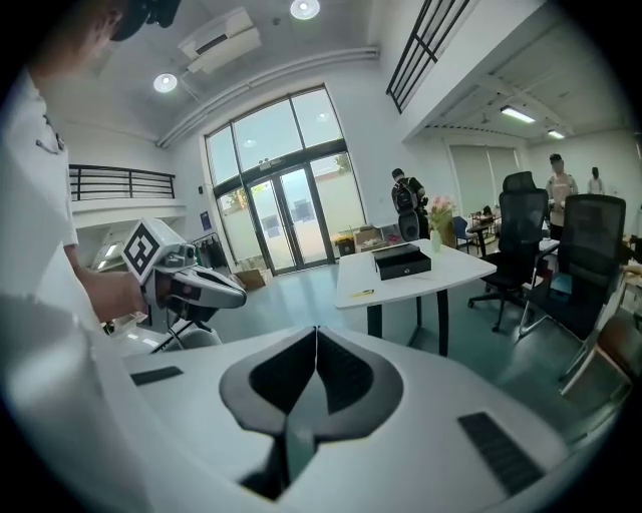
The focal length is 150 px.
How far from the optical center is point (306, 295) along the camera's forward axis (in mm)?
2428

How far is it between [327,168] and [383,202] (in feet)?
4.854

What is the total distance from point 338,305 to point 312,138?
3.753m

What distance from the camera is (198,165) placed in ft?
9.737

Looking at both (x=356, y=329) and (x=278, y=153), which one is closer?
(x=356, y=329)

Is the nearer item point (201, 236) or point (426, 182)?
point (426, 182)

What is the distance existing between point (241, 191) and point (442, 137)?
5.128m

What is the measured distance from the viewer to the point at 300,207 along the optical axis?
3421 mm

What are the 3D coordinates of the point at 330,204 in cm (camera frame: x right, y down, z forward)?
(24.2, -110.1, 337.6)

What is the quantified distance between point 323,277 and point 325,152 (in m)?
2.750

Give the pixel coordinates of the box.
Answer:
(404, 263)

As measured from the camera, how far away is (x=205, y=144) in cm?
304.2

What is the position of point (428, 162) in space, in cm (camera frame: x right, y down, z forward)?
(244.5, -202.3, 266.2)

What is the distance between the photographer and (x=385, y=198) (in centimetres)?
294.2

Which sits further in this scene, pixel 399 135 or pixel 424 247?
pixel 399 135

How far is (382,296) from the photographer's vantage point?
1.726 ft

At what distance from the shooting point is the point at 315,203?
3.357 metres

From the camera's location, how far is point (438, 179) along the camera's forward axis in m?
2.720
